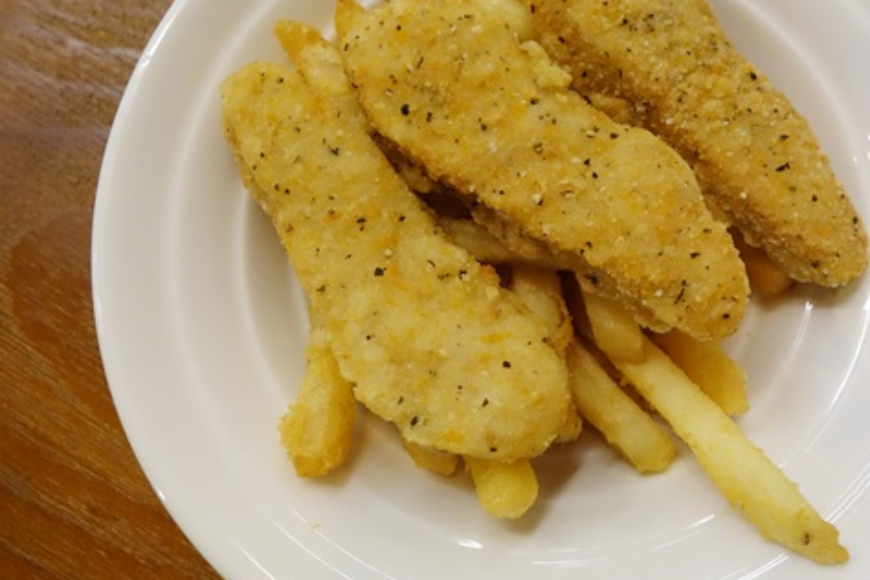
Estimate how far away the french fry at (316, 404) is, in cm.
20.0
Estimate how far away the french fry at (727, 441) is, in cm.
18.6
